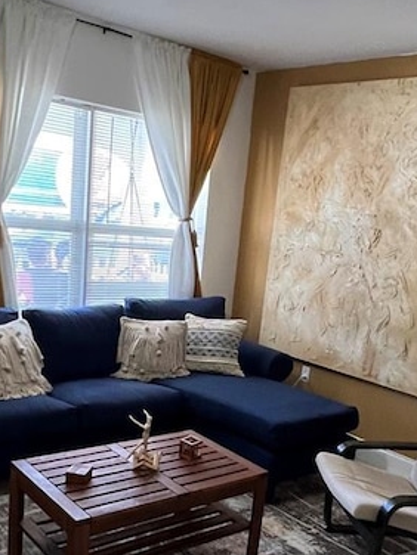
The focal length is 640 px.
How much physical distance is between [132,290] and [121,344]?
73cm

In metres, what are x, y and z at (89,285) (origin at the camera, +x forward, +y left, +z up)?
(4.44, 0.80, -0.08)

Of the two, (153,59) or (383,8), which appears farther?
(153,59)

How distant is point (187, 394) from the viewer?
12.3 feet

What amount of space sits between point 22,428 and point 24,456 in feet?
0.62

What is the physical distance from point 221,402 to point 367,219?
1.52 meters

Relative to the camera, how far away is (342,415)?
11.5 ft

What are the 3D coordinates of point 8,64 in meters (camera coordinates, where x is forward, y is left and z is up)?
(3.84, 1.11, 1.15)

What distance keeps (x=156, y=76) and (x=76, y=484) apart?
9.69 ft

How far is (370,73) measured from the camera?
4234mm

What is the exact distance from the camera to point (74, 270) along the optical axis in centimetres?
437

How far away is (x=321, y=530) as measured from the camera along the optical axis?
3046 millimetres

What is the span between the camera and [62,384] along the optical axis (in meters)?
3.67

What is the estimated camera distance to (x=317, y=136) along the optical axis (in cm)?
447

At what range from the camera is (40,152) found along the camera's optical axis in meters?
4.15

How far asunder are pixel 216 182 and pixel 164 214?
50 cm

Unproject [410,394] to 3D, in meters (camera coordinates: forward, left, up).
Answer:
(3.82, -1.24, -0.73)

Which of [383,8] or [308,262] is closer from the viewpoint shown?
[383,8]

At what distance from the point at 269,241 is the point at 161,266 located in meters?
0.82

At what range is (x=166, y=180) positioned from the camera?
4.62 metres
